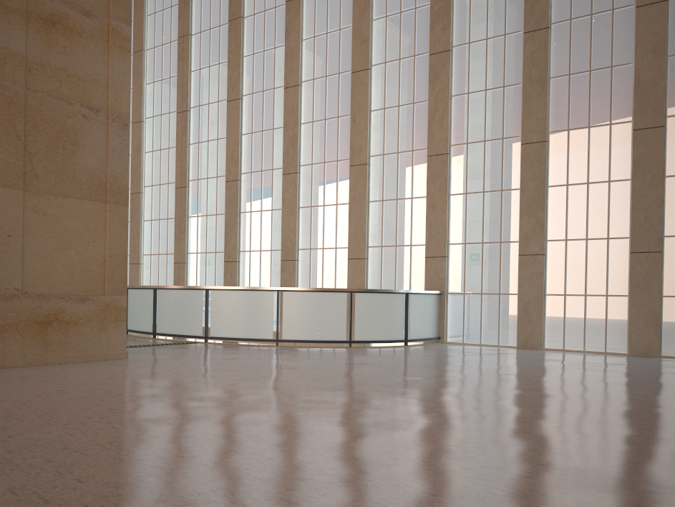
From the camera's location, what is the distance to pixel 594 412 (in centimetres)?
865

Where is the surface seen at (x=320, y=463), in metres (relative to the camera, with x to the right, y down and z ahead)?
(-0.16, 1.92, 5.68)

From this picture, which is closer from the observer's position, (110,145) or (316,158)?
(110,145)

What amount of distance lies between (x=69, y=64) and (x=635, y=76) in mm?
15037

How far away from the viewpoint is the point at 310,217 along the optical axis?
83.0 feet

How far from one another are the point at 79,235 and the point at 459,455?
411 inches

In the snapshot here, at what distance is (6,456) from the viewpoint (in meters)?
5.70

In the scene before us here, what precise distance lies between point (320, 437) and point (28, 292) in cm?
859

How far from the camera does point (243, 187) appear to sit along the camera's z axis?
1084 inches

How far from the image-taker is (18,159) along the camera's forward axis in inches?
499

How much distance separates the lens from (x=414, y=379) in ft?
38.4

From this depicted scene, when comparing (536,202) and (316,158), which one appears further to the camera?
(316,158)

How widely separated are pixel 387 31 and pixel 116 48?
11.9 meters

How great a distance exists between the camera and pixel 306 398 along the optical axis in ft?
30.6

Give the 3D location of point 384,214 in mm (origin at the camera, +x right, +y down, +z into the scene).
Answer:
(1724, -1410, 23300)

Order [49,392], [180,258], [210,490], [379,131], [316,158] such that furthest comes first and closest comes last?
[180,258], [316,158], [379,131], [49,392], [210,490]

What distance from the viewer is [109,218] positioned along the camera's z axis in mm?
14312

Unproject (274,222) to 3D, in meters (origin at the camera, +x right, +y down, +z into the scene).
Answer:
(-2.61, -1.28, 26.39)

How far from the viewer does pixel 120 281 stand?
14463 mm

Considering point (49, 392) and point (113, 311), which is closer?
point (49, 392)

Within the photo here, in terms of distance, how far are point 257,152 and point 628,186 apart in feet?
48.6

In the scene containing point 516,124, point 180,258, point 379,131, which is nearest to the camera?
point 516,124

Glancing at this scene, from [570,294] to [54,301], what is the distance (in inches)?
564
